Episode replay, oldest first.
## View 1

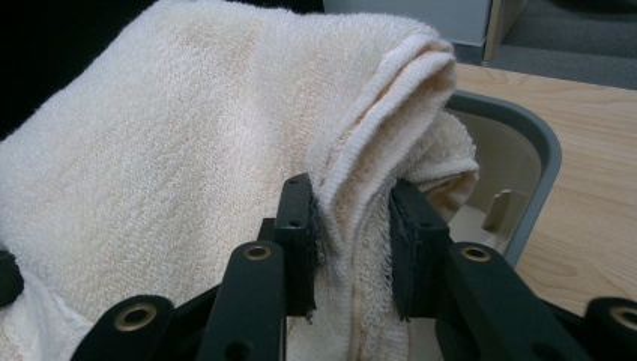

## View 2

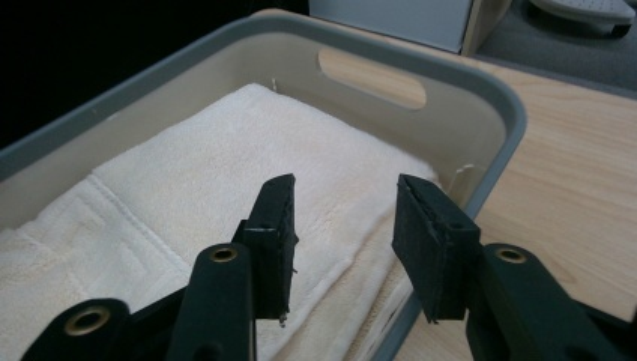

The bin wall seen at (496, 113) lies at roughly 15.6 cm from the camera.
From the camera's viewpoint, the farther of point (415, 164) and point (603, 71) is point (603, 71).
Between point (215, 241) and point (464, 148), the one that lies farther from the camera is point (464, 148).
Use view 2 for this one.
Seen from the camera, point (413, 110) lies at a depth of 19.7 cm.
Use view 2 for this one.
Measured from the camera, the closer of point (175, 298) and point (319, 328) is point (175, 298).
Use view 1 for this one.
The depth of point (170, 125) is 11.2 cm.
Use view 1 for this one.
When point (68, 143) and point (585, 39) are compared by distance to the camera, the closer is point (68, 143).
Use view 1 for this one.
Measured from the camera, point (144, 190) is 11.0 cm away.
